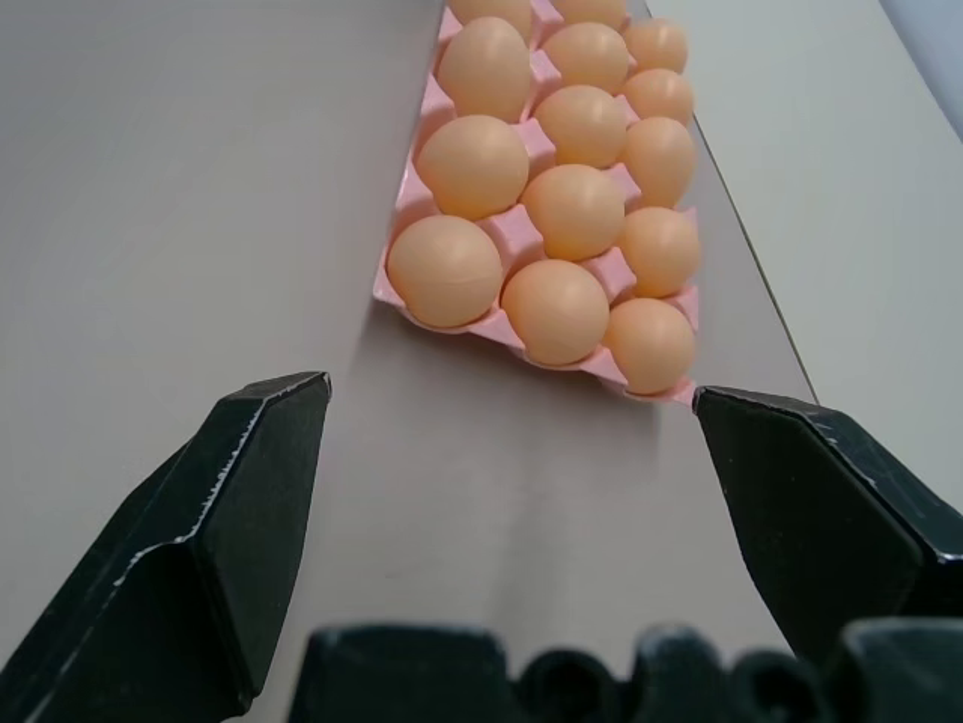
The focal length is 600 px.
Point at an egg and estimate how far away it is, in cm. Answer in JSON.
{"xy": [552, 302], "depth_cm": 21.1}
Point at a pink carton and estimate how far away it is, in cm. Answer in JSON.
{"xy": [516, 240], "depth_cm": 22.5}
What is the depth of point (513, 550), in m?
0.198
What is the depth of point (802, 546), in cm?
7.3
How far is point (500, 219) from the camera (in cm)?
22.5
